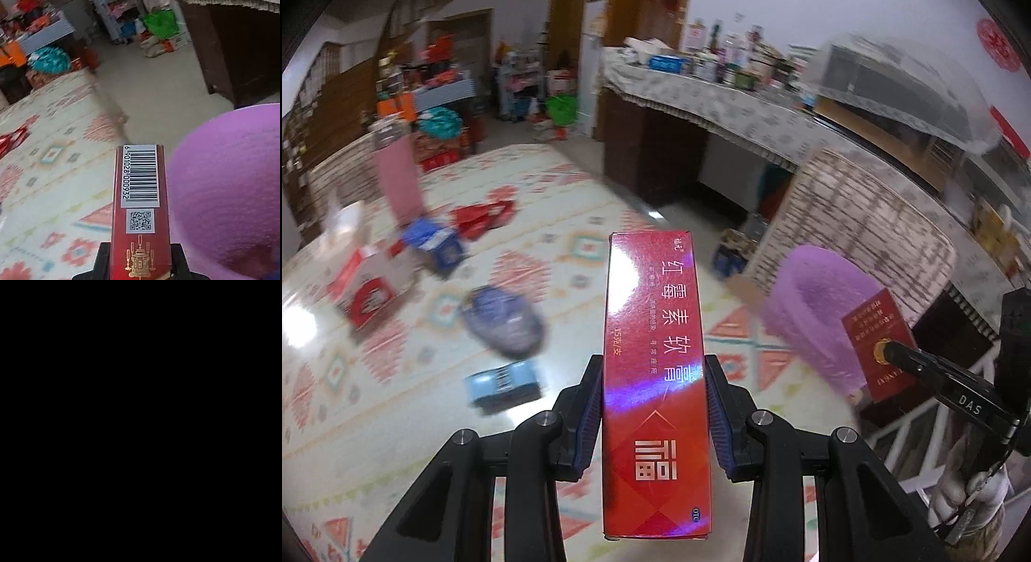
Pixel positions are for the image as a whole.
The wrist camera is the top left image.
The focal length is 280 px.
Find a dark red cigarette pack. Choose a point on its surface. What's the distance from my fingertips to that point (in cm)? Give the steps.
Where the fingertips would meet: pixel (140, 255), depth ≈ 12.9 cm
Dark red cigarette pack: pixel (141, 228), depth ≈ 10.4 cm
Forward = object depth − fingertip depth = 10.4 − 12.9 = -2.5 cm
Right of the fingertips ≈ 0.0 cm
Down from the fingertips ≈ -1.8 cm
Straight-line distance = √(forward² + right² + down²) = √((-2.5)² + 0.0² + (-1.8)²) = 3.1 cm
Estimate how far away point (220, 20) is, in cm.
122.3
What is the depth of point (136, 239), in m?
0.101
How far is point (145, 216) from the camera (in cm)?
10.7
